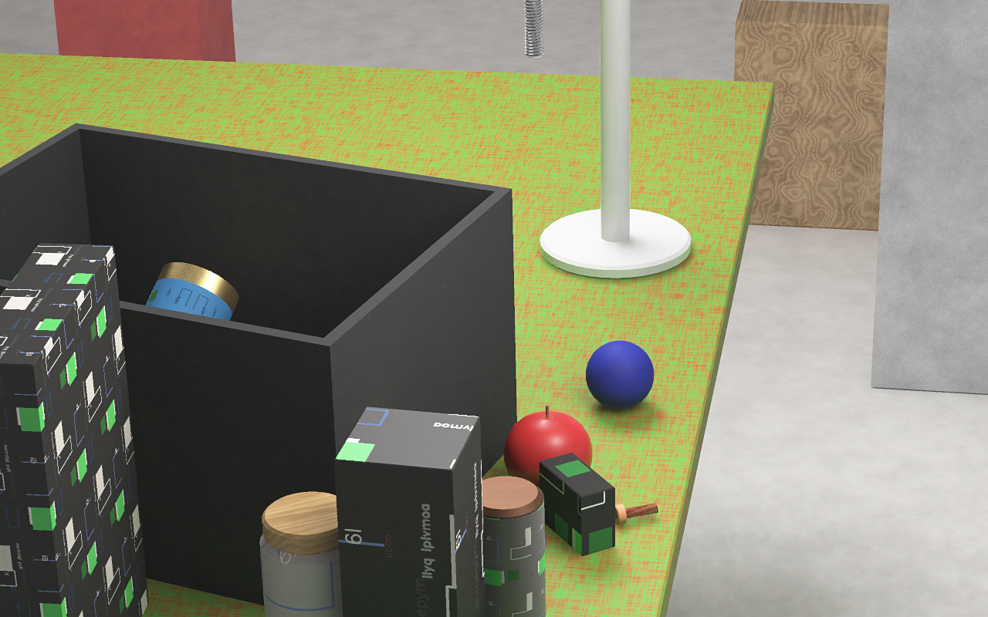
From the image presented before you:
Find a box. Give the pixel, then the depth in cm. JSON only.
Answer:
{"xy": [578, 504], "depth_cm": 177.4}

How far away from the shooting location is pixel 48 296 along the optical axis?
1.552 m

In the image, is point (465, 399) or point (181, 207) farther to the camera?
point (181, 207)

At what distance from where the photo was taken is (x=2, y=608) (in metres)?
1.540

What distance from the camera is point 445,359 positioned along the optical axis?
1.800 m

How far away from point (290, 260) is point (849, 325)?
6.283ft

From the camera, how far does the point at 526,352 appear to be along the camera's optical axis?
6.901ft

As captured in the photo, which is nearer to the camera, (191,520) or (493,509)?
(493,509)

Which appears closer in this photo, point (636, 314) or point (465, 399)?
point (465, 399)

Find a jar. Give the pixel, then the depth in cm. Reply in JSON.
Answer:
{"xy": [301, 557], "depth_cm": 154.4}

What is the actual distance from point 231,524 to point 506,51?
3.322m

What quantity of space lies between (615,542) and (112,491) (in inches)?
15.41

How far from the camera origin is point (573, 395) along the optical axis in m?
2.028

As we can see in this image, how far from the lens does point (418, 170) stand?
8.192 ft

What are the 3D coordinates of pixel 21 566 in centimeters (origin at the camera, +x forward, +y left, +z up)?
(152.5, 29.9, -16.3)

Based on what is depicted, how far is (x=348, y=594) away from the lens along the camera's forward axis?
1529mm

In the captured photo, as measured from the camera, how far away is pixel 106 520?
162.8 centimetres

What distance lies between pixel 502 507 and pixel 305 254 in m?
0.440

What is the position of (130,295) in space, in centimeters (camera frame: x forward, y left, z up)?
(205.6, 31.0, 1.1)
